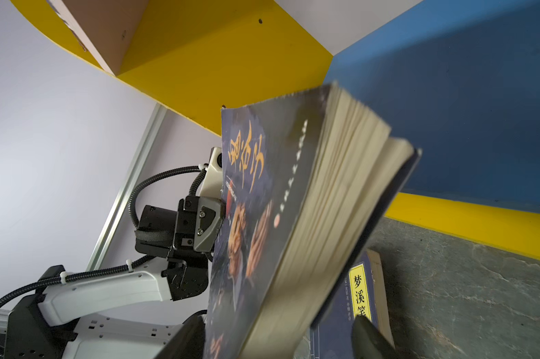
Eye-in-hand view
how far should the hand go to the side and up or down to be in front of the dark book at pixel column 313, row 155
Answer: 11mm right, then 69mm up
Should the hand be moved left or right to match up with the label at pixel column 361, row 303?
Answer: right
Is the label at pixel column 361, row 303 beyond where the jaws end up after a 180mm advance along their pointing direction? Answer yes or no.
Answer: no
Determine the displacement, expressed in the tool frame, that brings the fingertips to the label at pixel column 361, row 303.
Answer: 110mm right, then 157mm down, then 142mm forward
